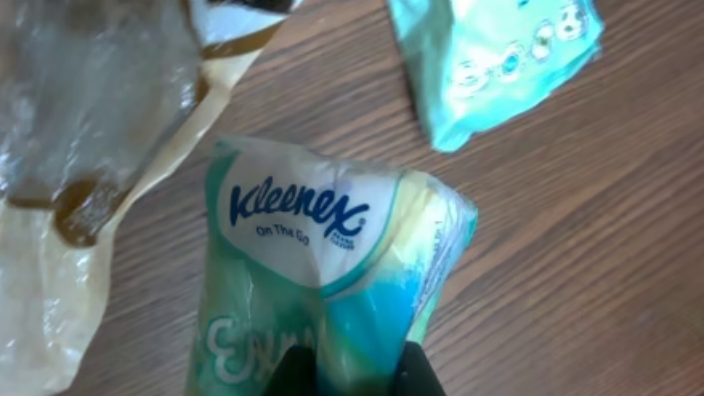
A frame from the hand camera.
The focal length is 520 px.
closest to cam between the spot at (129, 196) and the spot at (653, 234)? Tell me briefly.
The spot at (129, 196) is the nearer one.
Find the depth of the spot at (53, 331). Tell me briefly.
The spot at (53, 331) sits about 16.7 centimeters away.
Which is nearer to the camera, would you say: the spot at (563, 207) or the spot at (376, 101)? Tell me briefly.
I'd say the spot at (376, 101).
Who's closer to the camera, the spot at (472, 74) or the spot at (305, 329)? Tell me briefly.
The spot at (305, 329), by the look of it.
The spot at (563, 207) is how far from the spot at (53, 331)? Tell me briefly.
approx 21.4 centimeters
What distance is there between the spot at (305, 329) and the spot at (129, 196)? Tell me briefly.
Looks like 10.5 centimeters.
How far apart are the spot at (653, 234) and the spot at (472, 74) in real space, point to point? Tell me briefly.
Roughly 15.9 centimeters in a straight line.
